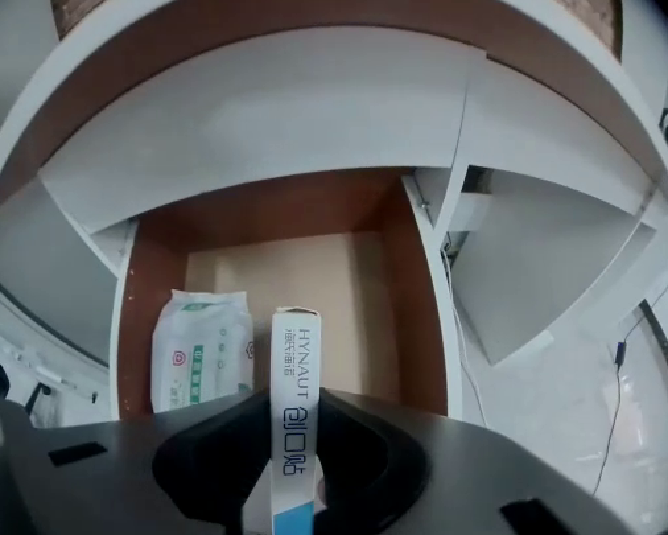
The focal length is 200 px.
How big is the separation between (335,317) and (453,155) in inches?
7.57

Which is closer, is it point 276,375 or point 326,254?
point 276,375

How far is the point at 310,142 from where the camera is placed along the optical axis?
0.10 meters

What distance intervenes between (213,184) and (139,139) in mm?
53

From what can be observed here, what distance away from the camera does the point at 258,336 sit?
22.0cm

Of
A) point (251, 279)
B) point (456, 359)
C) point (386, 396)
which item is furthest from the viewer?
point (251, 279)

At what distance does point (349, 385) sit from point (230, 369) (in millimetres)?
133

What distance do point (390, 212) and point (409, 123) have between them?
4.97 inches

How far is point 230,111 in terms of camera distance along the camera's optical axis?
0.08 meters

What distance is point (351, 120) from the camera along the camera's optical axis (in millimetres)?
95

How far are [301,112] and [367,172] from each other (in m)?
0.10

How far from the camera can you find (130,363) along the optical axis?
121 millimetres

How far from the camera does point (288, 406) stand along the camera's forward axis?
0.261 feet

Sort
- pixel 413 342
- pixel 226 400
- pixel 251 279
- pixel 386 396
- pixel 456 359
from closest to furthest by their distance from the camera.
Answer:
1. pixel 226 400
2. pixel 456 359
3. pixel 413 342
4. pixel 386 396
5. pixel 251 279

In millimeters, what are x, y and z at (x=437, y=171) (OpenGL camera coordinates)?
(77, 71, -138)

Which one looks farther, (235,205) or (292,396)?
(235,205)

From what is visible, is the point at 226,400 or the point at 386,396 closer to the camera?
the point at 226,400

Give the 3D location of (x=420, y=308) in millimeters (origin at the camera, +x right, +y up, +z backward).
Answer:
(75, -34, -166)

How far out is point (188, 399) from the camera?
14.0 centimetres

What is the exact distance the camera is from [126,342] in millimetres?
122

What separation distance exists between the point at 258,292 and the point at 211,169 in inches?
6.61

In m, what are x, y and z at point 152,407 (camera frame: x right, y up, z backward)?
(-0.198, -0.154, -0.133)

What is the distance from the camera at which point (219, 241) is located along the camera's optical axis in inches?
9.67
